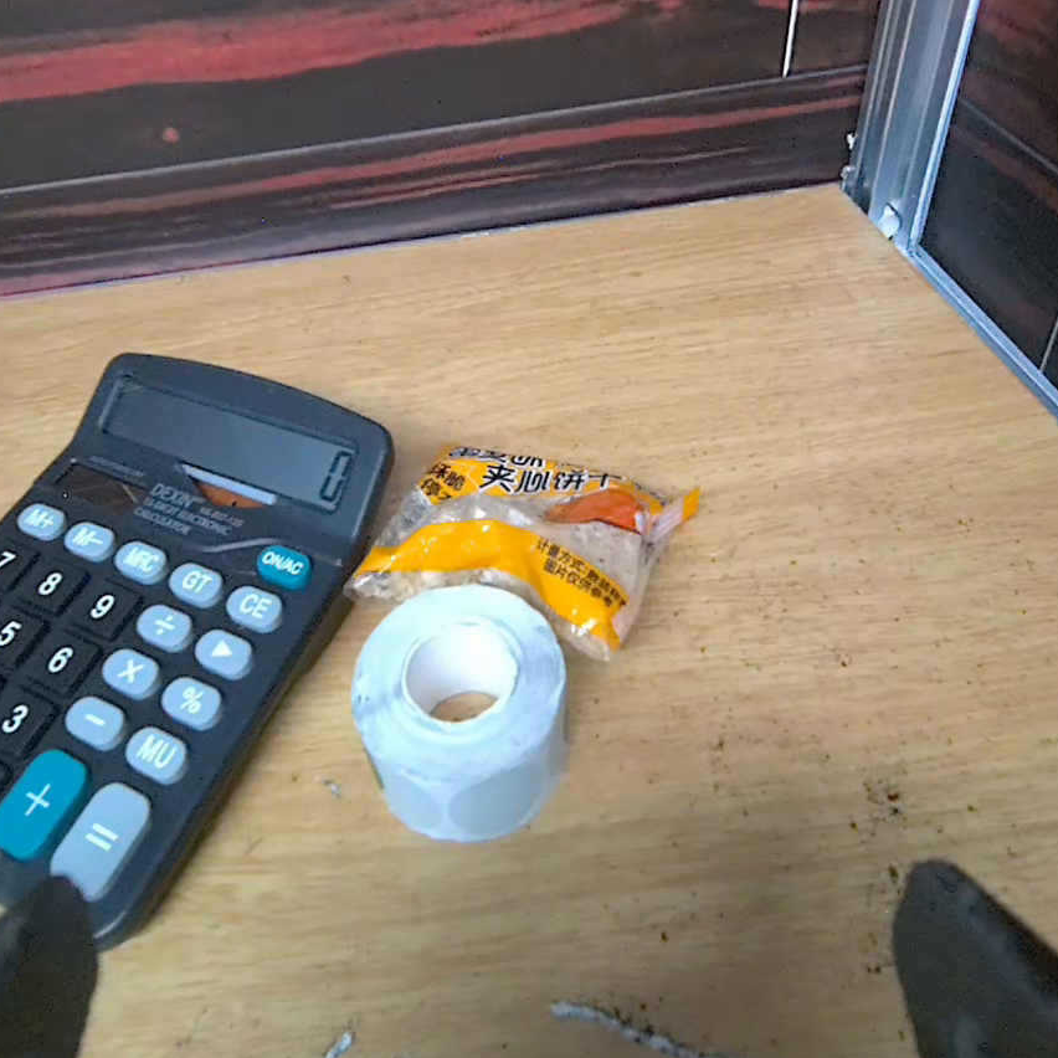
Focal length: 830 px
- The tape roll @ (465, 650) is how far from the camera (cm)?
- Looks like 21.5 cm.
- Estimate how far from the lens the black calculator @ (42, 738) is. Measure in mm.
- It's about 215 mm away.
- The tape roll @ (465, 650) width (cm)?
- Just about 5.0 cm.
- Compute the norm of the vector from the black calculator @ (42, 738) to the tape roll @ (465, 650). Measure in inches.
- Estimated: 4.4 in.
